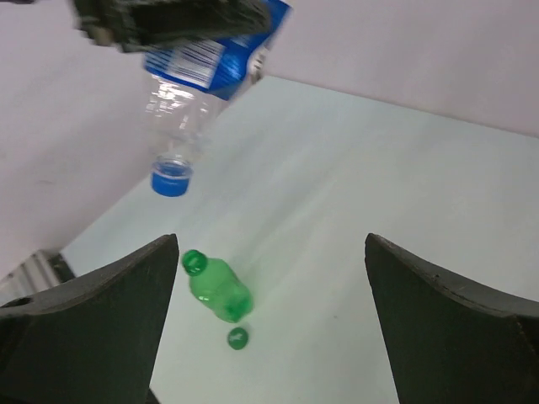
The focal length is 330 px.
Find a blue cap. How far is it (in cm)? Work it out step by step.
Location: (171, 176)
Edge pixels: (151, 174), (188, 183)
Span in the image = sqrt((188 - 151)^2 + (183 - 174)^2) = 38 px
True span: about 2.8 cm
Depth = focal length * true span / span in the image = 330 * 2.8 / 38 = 24.3 cm
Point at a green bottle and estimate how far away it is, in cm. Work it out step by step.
Location: (214, 284)
Edge pixels: (199, 300), (231, 268)
Span in the image = sqrt((231 - 199)^2 + (300 - 268)^2) = 45 px
True span: about 5.8 cm
Depth = focal length * true span / span in the image = 330 * 5.8 / 45 = 42.5 cm
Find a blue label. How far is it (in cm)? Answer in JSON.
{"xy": [210, 66], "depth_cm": 20.1}
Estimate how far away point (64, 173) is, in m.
0.735
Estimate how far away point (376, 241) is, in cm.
13.4
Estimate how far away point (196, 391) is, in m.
0.461
